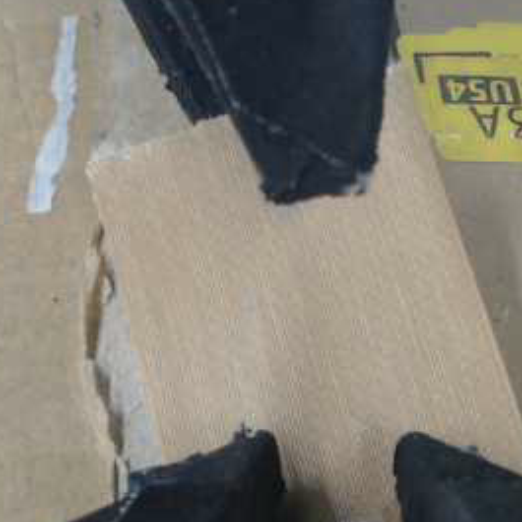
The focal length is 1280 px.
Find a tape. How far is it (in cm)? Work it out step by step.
Position in the image: (290, 276)
Edges: (149, 412), (481, 302)
Apparent size = √((481 − 149)² + (412 − 302)²) = 350 px
Real size ≈ 4.9 cm
Depth = focal length × real size / apparent size = 1280 × 4.9 / 350 = 17.9 cm
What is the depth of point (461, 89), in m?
0.220
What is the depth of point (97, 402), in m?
0.185
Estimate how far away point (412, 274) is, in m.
0.178
